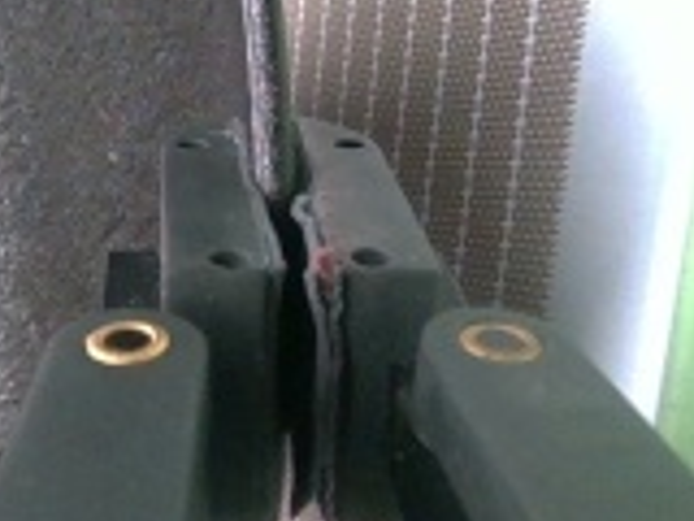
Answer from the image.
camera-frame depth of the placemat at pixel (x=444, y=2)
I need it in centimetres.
Approx. 20.5 centimetres.
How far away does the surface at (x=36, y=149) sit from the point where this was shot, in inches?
Approx. 8.1 inches.
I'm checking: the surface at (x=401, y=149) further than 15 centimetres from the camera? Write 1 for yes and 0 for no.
1
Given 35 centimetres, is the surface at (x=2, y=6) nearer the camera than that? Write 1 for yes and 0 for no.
1
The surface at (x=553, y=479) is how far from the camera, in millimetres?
Approx. 67 millimetres.
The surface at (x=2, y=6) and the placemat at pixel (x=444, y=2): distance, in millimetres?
Approx. 98 millimetres.
